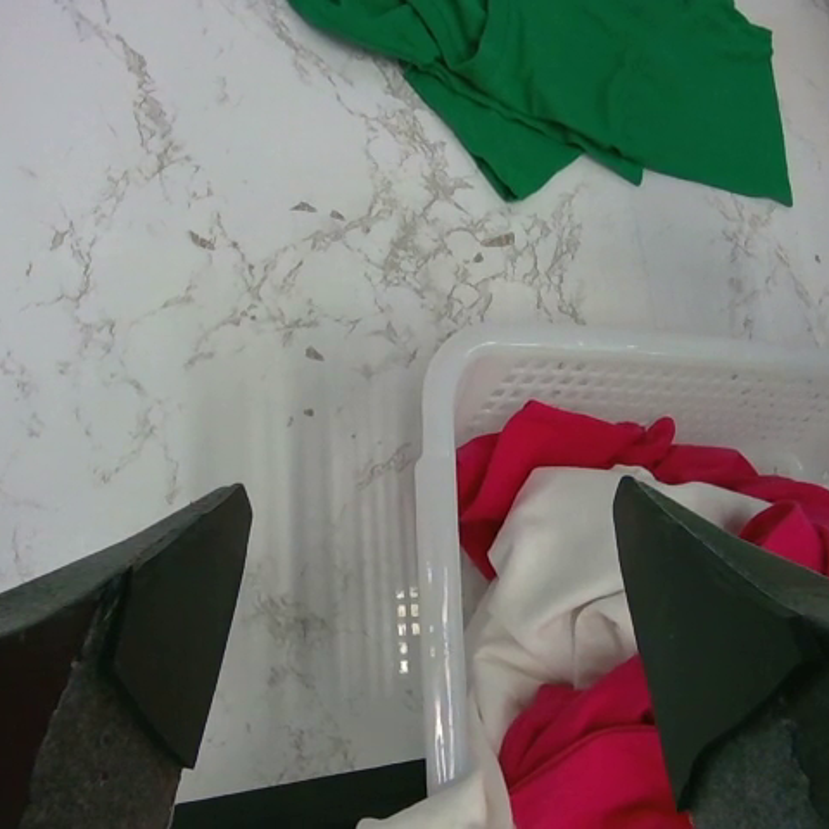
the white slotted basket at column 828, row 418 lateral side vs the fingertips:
Right
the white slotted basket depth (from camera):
42.5 cm
